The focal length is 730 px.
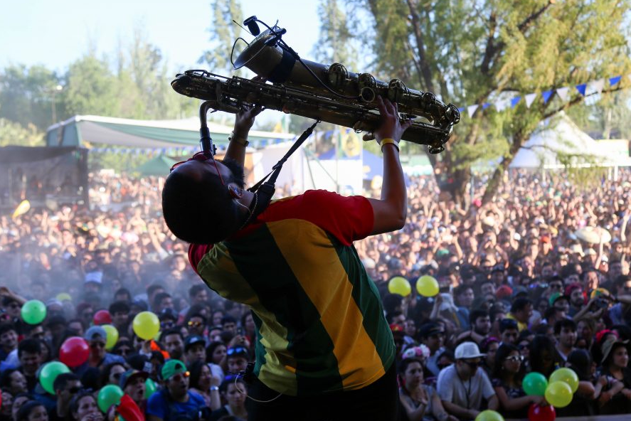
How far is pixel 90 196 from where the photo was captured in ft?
91.4

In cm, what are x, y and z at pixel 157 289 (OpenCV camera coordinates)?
(-221, 111, 1015)

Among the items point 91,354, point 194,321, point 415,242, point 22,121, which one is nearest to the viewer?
point 91,354

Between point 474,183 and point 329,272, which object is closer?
point 329,272

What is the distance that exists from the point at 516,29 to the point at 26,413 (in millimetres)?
14810

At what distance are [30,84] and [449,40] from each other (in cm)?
4426

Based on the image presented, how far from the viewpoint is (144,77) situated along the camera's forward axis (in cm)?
5766

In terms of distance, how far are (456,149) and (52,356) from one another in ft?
41.8

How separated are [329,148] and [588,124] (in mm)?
27976

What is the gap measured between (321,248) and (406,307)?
7.17 m

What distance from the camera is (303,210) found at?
101 inches

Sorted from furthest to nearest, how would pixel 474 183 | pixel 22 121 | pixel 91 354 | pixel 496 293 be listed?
pixel 22 121
pixel 474 183
pixel 496 293
pixel 91 354

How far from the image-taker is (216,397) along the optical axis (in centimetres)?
601

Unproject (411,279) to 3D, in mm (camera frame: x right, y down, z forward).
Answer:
(1448, 1035, 10998)

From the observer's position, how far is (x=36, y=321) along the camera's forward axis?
8.26 meters

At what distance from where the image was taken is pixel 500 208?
19749 mm

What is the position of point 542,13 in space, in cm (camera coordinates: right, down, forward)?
(524, -454, 1700)

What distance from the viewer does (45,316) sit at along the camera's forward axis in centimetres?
854

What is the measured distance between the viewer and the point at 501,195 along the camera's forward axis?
871 inches

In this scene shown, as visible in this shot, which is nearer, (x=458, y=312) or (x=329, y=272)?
(x=329, y=272)

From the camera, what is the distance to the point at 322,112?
2.84 metres

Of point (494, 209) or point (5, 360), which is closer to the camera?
point (5, 360)

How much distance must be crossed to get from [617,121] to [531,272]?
3947 cm
